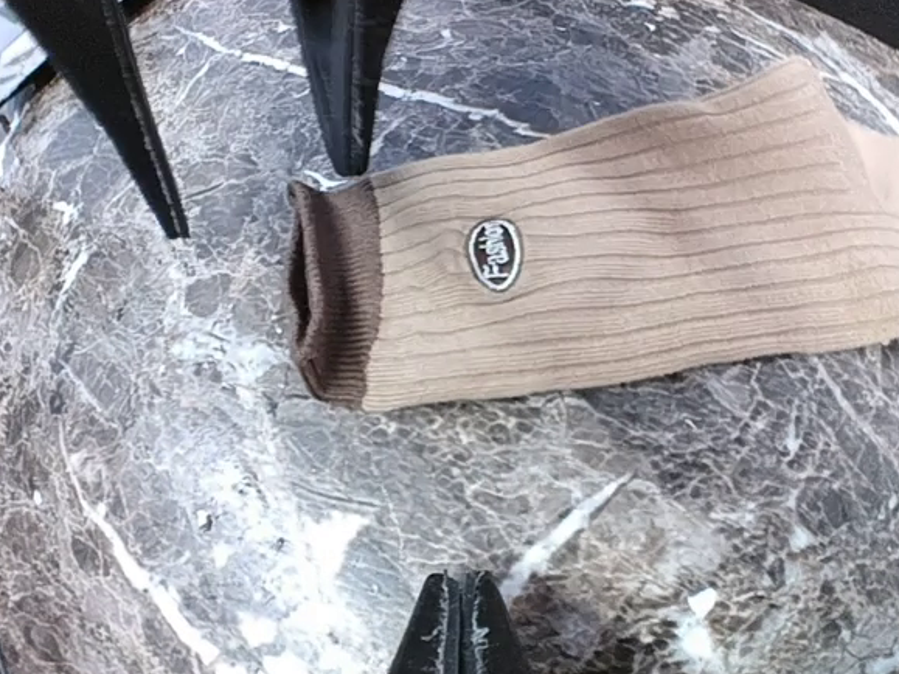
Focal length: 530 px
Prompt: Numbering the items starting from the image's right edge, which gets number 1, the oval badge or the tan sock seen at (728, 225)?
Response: The tan sock.

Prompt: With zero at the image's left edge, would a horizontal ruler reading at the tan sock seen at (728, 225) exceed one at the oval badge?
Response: Yes.

